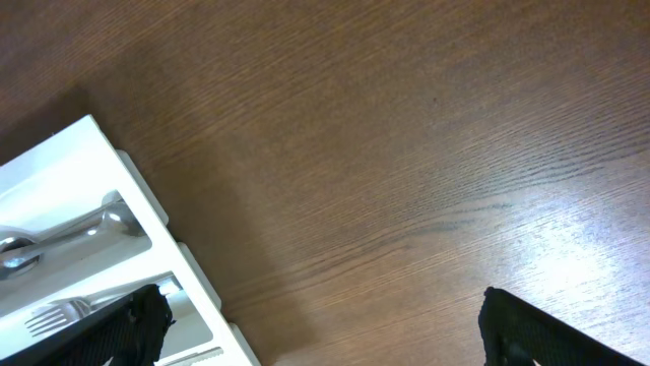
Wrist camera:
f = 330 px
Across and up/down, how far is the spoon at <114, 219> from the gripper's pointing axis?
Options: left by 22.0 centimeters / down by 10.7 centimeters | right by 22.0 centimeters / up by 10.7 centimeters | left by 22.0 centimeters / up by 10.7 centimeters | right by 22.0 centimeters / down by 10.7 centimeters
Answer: left by 22.0 centimeters / down by 10.7 centimeters
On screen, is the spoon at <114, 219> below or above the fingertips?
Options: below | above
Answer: above
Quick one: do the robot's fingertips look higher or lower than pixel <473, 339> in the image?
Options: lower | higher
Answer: higher
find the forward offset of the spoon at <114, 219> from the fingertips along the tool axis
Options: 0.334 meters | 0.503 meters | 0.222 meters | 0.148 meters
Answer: 0.222 meters
